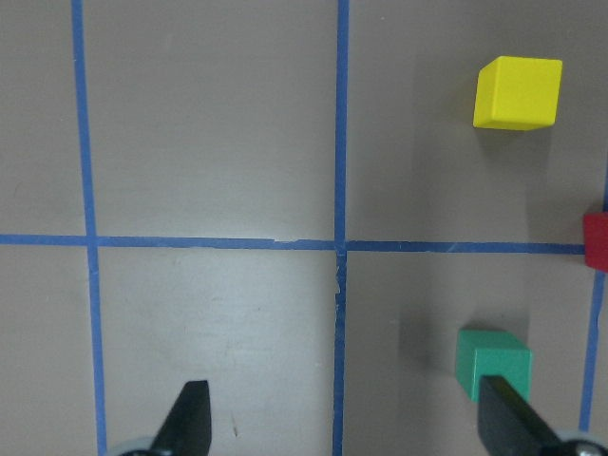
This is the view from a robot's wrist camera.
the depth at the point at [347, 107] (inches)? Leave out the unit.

16

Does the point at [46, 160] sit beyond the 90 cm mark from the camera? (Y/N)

N

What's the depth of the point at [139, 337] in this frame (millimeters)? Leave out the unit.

432

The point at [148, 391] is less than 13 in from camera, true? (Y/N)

N

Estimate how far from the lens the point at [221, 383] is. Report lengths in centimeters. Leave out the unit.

43

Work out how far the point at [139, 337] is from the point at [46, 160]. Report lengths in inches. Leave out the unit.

7

